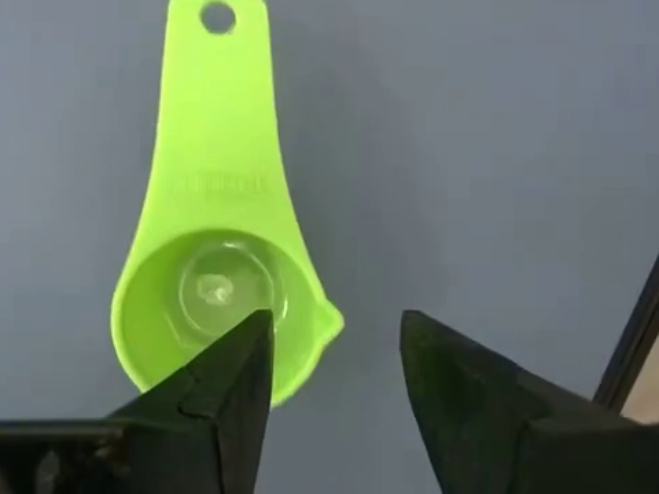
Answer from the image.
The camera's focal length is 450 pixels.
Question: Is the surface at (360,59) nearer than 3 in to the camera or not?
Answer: No

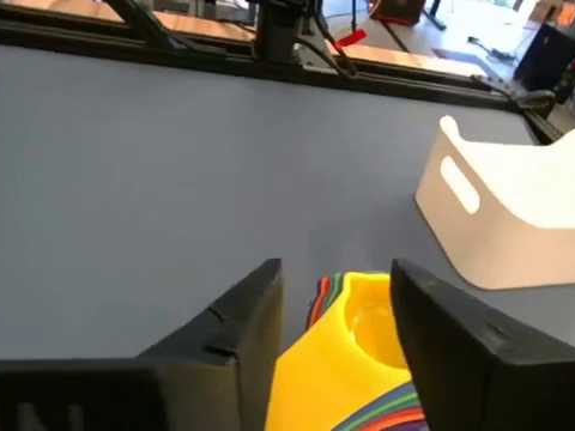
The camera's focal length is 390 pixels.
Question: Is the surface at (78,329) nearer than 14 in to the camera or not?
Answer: Yes

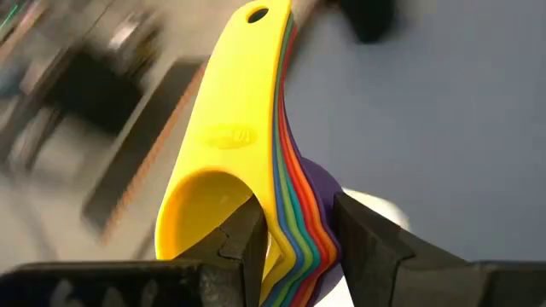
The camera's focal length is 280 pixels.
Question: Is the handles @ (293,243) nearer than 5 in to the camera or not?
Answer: Yes

